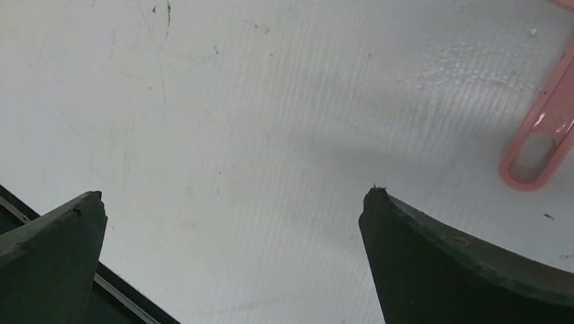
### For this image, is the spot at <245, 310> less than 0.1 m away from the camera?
no

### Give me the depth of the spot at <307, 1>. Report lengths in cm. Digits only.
26.1

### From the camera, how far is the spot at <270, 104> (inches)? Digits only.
11.1

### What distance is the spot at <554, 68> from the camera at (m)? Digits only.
0.207

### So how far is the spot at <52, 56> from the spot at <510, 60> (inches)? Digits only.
15.2

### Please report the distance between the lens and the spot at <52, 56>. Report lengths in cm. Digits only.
39.9

